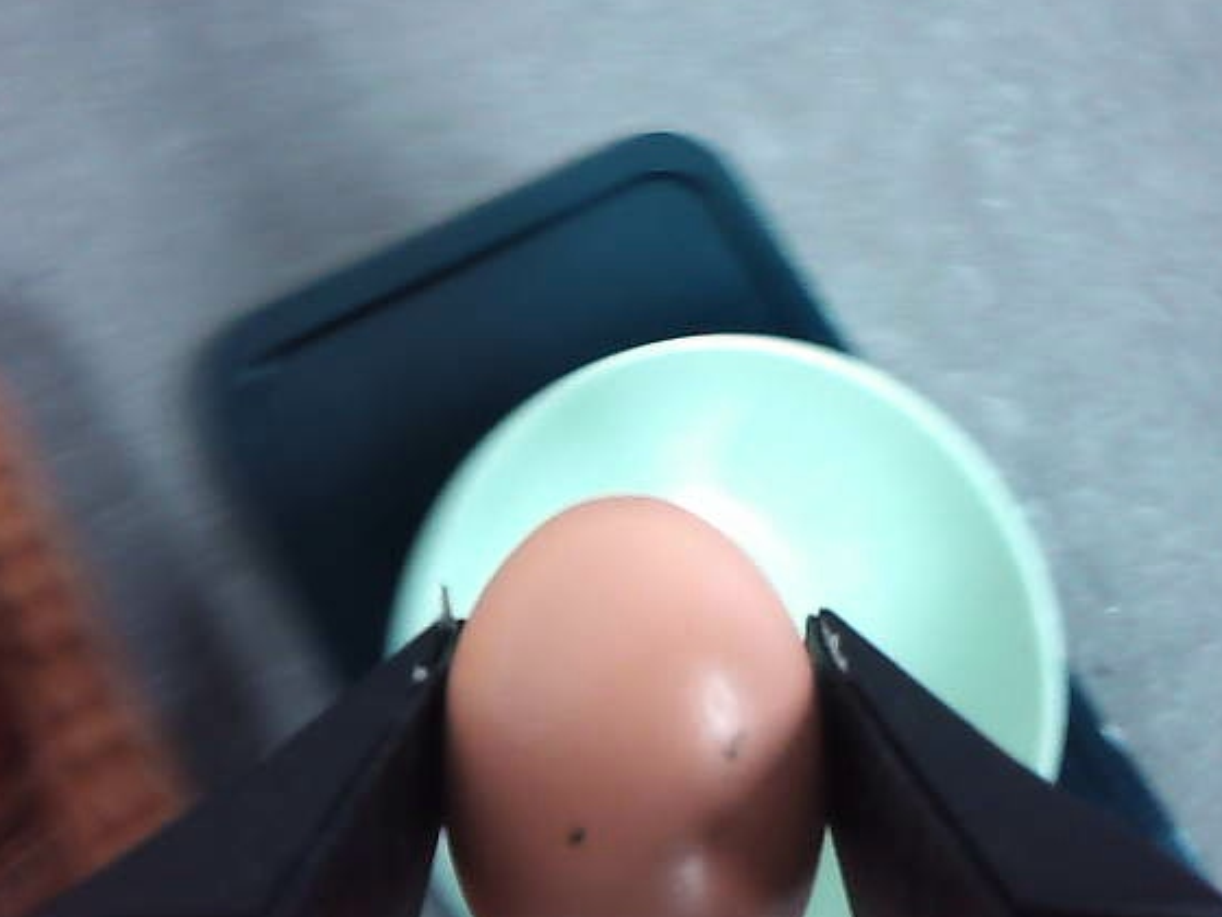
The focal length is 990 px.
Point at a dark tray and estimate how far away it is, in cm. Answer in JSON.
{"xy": [461, 343], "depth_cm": 27.6}
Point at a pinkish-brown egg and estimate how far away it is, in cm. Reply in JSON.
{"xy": [638, 736], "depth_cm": 9.5}
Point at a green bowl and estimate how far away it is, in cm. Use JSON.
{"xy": [900, 496], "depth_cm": 23.9}
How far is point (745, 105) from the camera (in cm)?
31.8
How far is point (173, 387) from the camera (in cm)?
26.4
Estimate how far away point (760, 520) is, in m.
0.26
